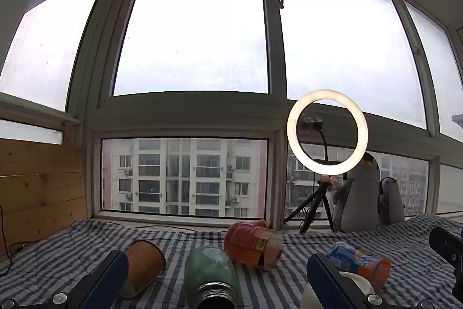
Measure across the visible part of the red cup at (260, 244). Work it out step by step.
True span ≈ 12.4 cm
Edge pixels: (225, 233), (282, 252)
Apparent span = √((282 − 225)² + (252 − 233)²) = 60 px
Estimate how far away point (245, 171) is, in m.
0.785
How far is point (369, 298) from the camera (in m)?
0.062
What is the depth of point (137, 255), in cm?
31.2
